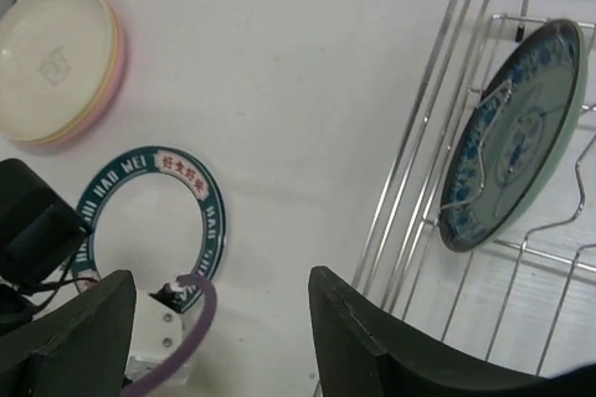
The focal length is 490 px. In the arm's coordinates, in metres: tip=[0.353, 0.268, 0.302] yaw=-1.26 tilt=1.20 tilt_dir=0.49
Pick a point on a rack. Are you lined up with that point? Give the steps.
Rack: pixel (535, 303)
Spot straight below the gripper: (380, 327)
Error right in the image ≈ 0.110 m
Error up in the image ≈ 0.013 m
Image right, in the arm's axes = (cos(yaw), sin(yaw)) = (cos(-1.26), sin(-1.26)) = (0.306, -0.952)
Image up, in the arm's axes = (-sin(yaw), cos(yaw)) = (0.952, 0.306)
Move = error right × image right + error up × image up = 0.110 × (0.306, -0.952) + 0.013 × (0.952, 0.306) = (0.046, -0.101) m
Goal = tip + move = (0.353, 0.268) + (0.046, -0.101) = (0.399, 0.167) m
Length of the move = √(0.046² + (-0.101)²) = 0.111 m
Lined up (within 0.02 m)? 0.111 ≥ 0.02, so no
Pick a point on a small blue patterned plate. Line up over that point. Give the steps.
Small blue patterned plate: pixel (515, 137)
Spot straight below the gripper: (380, 327)
Error right in the image ≈ 0.105 m
Error up in the image ≈ 0.102 m
Image right, in the arm's axes = (cos(yaw), sin(yaw)) = (cos(-1.26), sin(-1.26)) = (0.306, -0.952)
Image up, in the arm's axes = (-sin(yaw), cos(yaw)) = (0.952, 0.306)
Move = error right × image right + error up × image up = 0.105 × (0.306, -0.952) + 0.102 × (0.952, 0.306) = (0.129, -0.069) m
Goal = tip + move = (0.353, 0.268) + (0.129, -0.069) = (0.482, 0.199) m
Length of the move = √(0.129² + (-0.069)²) = 0.146 m
Already lined up (within 0.02 m)? 0.146 ≥ 0.02, so no
